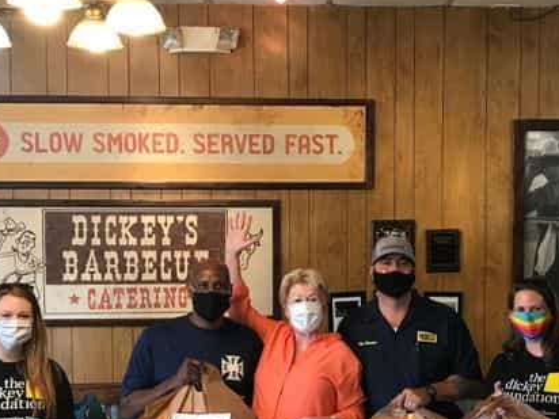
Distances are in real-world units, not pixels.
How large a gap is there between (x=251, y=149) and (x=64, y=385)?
5.94 ft

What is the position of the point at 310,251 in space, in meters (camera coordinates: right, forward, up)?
(0.17, 3.95, -0.23)

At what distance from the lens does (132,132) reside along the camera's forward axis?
3.97m

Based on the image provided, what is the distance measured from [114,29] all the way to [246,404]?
1.31 metres

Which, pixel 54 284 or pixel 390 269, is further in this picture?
pixel 54 284

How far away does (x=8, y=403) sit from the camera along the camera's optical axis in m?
2.37

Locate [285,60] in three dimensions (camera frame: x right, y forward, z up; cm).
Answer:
(4, 398, 79)

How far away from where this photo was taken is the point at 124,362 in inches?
156

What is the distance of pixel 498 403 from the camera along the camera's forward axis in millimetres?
2274

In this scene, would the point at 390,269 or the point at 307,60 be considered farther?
the point at 307,60

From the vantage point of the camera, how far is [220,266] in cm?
265

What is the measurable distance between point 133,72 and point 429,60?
158 centimetres

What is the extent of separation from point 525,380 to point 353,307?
62.0 inches

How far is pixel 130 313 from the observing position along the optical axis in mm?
3945

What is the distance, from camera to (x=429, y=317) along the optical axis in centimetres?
265

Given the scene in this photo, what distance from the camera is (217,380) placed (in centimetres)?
246

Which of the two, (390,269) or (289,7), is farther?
(289,7)

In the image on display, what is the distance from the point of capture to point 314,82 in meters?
3.98

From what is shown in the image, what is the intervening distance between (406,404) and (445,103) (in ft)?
6.70

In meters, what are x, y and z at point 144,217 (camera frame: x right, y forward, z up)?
(-0.71, 3.95, -0.05)

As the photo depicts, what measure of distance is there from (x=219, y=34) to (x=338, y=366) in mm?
2048
